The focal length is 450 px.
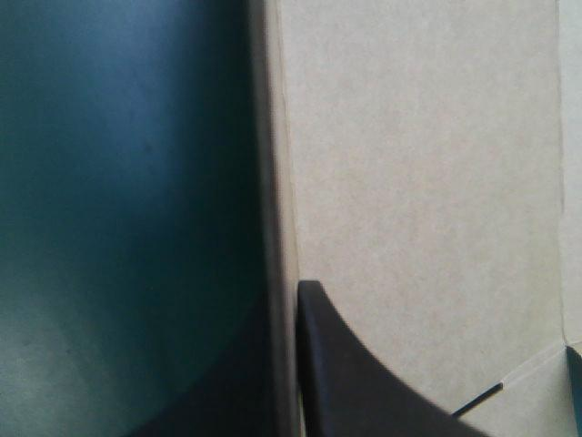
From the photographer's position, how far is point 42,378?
18.8 centimetres

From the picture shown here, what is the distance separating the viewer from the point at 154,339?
7.81 inches

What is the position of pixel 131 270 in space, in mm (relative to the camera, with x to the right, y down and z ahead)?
(-67, 32, 195)

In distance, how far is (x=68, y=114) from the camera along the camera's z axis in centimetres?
18.8

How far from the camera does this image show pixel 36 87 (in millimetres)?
184

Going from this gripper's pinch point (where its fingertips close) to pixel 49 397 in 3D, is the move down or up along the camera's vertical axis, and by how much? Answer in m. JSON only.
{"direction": "down", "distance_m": 0.052}

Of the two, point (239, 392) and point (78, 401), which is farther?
point (78, 401)

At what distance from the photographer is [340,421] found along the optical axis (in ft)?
0.198

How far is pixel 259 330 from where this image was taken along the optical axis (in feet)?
0.295

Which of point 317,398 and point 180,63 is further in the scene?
point 180,63

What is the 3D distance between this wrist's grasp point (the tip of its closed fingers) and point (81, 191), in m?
0.117

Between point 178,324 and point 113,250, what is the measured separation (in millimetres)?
43

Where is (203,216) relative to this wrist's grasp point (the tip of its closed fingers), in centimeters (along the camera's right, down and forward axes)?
(-3.9, -2.2, 8.2)

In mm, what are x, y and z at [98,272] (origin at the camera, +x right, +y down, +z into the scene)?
(-80, 33, 192)

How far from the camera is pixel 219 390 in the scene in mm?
70

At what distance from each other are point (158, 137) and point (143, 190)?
0.024 meters

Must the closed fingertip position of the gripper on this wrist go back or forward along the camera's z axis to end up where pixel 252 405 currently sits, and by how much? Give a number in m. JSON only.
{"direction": "back", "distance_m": 0.055}

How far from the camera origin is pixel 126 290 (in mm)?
195

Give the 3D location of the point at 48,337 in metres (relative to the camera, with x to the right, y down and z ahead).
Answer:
(-0.099, 0.059, 0.189)

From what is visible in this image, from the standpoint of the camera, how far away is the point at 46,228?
0.187m

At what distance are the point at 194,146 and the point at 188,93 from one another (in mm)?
23

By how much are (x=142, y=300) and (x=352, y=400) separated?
0.492 feet

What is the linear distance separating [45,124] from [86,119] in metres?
0.016
